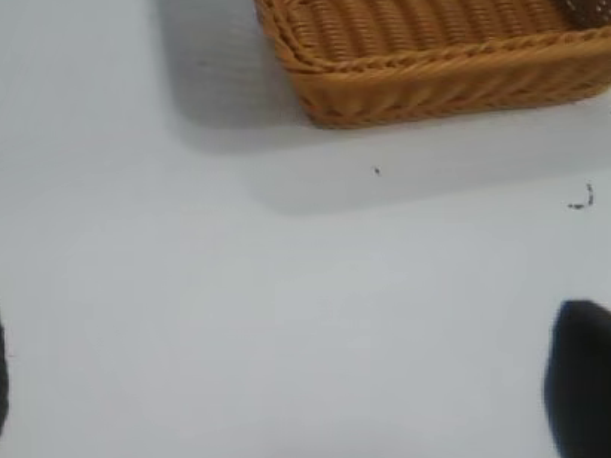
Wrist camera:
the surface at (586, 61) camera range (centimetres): 42.2
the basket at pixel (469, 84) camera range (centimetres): 42.1
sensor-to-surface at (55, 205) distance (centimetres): 41.4
